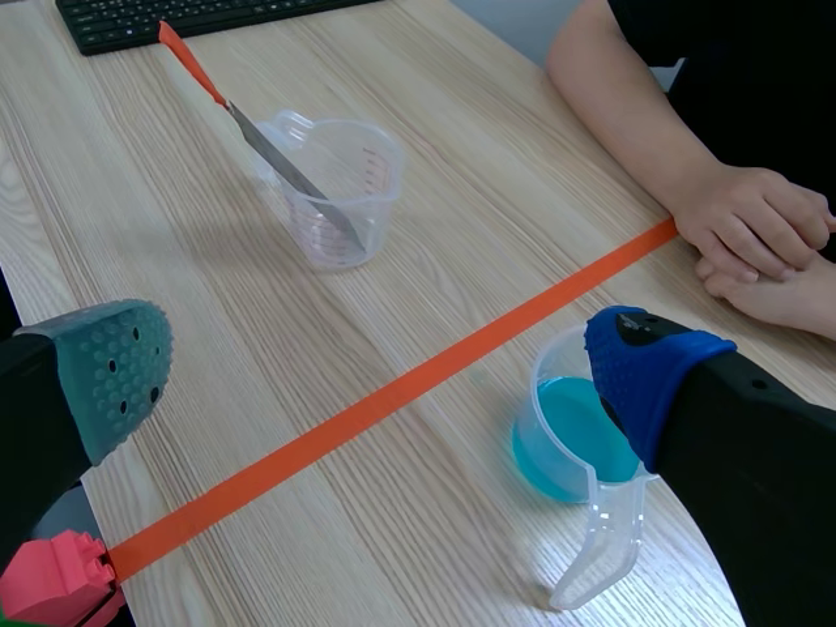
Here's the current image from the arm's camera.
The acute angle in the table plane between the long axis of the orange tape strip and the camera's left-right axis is 36°.
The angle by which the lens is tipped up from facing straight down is 35°.
